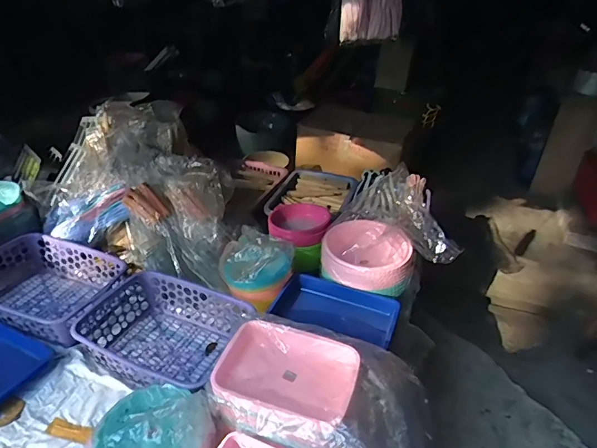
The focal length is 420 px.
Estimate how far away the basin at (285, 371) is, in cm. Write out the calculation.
Opposite edges: (221, 354), (355, 385)
Actual size ≈ 31.6 cm
Apparent size = √((355 - 221)² + (385 - 354)²) = 138 px
Distance = focal length × actual size / apparent size = 420 × 31.6 / 138 = 96.2 cm
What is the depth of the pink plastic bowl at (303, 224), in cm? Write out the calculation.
Opposite edges: (267, 220), (330, 220)
Actual size ≈ 22.3 cm
Apparent size = 330 - 267 = 63 px
Distance = focal length × actual size / apparent size = 420 × 22.3 / 63 = 148.7 cm
